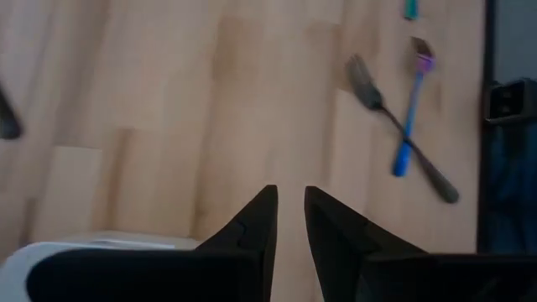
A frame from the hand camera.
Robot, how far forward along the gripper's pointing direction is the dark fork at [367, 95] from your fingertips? 22.0 cm.
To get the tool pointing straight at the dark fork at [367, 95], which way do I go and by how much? 10.1 cm right / 1.2 cm up.
